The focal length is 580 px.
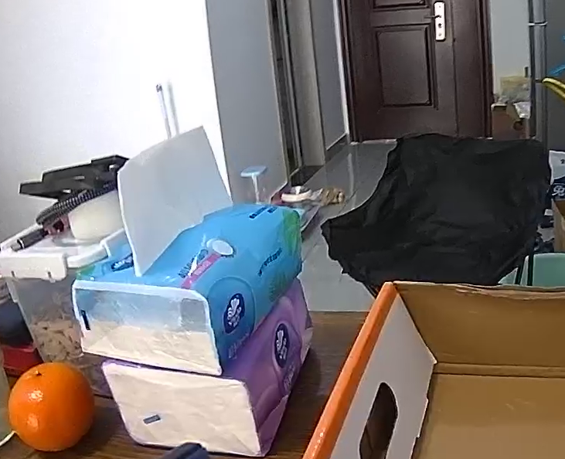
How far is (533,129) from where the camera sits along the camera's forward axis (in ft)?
9.355

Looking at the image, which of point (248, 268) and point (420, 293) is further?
point (420, 293)

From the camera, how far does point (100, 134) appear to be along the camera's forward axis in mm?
2935

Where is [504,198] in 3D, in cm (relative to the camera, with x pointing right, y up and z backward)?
(59.4, 9.2, -148.5)

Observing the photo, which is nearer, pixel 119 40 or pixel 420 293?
pixel 420 293

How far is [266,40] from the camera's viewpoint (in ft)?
10.780

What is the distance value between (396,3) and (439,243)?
338.8 centimetres

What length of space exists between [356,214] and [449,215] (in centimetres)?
26.6

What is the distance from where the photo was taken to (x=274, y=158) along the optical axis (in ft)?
11.228

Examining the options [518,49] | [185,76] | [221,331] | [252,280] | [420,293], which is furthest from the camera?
[518,49]

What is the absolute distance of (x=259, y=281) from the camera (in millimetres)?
353

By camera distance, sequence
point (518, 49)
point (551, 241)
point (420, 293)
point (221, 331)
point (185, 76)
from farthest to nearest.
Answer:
point (518, 49), point (185, 76), point (551, 241), point (420, 293), point (221, 331)

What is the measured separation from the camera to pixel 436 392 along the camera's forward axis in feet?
1.215

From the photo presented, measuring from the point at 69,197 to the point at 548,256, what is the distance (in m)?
1.865

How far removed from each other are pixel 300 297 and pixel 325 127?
3.991 metres

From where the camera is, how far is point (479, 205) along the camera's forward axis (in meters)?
1.534

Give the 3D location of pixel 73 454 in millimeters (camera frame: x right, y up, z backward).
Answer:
(-155, -152, -372)

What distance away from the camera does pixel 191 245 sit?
0.342 meters

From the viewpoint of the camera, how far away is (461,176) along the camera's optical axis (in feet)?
5.167

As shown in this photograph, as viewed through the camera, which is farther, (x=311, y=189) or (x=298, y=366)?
(x=311, y=189)

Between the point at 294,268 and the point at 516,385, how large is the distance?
17.7 centimetres

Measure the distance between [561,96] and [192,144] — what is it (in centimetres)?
264.8

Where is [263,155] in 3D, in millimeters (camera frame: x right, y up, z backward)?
(-115, 416, -3262)
